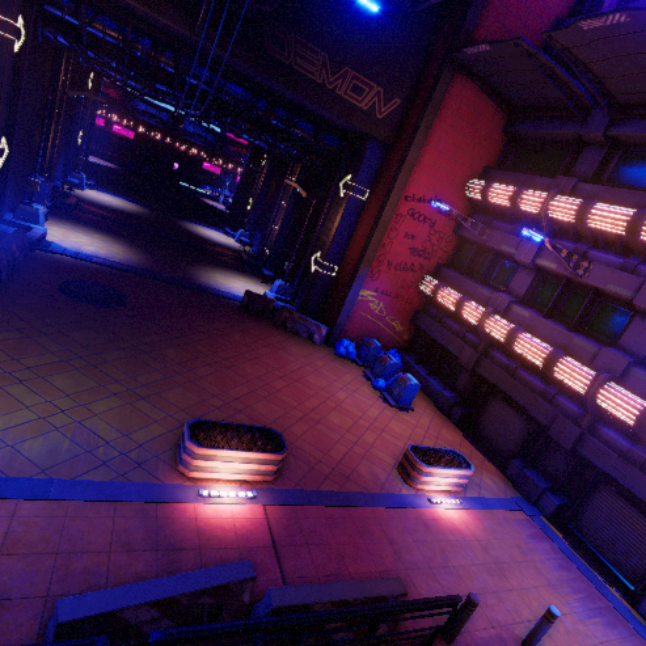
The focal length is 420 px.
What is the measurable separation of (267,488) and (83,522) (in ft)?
11.8

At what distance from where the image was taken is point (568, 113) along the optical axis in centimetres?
1536

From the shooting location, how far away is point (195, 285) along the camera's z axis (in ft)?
67.3

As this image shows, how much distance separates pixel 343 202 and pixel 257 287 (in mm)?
7598

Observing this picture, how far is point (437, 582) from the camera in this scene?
8.45 m

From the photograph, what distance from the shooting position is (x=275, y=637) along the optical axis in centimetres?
535

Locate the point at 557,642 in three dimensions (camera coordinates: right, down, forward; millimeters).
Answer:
(4873, 6644, 8054)

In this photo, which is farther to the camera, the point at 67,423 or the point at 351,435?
the point at 351,435

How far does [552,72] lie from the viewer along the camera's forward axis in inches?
545

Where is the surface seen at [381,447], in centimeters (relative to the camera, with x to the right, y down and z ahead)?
(188, 394, 1287)

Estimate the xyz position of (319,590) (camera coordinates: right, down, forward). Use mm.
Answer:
(-49, 4147, 6270)

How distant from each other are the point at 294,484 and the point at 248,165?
137ft

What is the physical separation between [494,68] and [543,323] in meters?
9.48

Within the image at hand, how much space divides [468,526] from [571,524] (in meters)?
4.28

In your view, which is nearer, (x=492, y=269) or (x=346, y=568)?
(x=346, y=568)

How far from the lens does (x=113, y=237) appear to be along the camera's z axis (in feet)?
74.7

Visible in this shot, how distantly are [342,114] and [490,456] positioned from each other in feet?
48.9

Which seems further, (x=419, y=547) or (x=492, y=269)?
(x=492, y=269)

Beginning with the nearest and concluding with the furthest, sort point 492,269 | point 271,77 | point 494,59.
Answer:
point 494,59, point 271,77, point 492,269

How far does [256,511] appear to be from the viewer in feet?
28.0

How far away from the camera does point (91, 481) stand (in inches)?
306

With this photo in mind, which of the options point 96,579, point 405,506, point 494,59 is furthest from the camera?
point 494,59

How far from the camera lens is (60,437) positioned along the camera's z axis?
8.56 m
